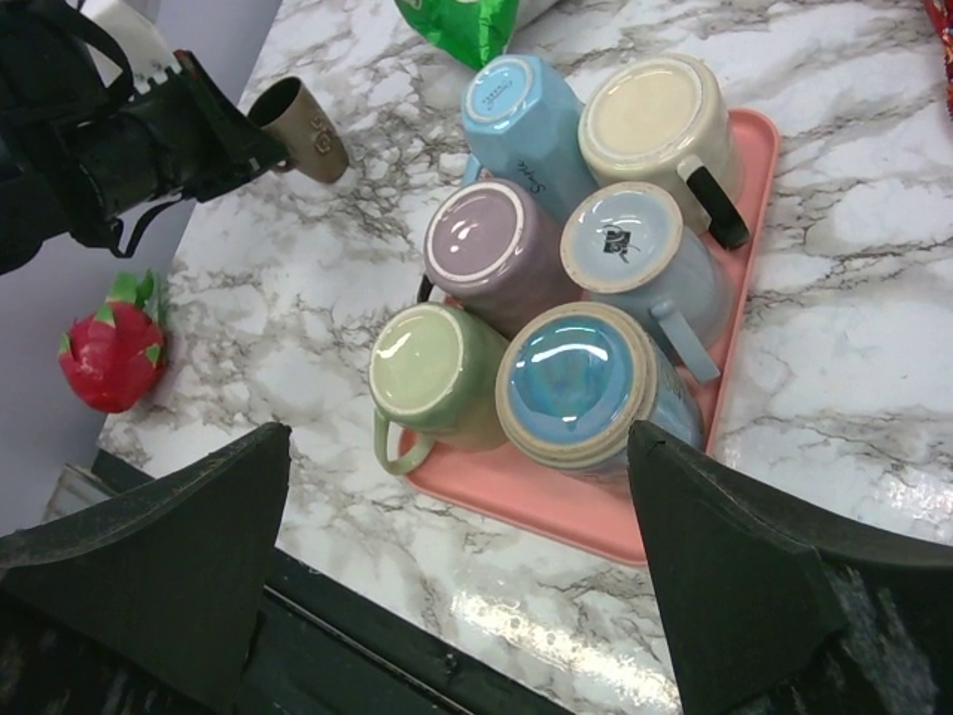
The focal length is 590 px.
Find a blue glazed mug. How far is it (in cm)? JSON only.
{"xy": [521, 107], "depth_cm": 35.2}
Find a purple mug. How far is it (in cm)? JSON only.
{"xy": [492, 242], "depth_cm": 36.4}
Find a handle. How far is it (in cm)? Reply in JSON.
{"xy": [730, 230], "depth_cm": 34.1}
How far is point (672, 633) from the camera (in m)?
0.115
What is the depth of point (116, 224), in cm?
39.4
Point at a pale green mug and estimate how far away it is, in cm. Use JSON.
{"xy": [435, 356], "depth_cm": 35.4}
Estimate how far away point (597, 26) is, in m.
0.489
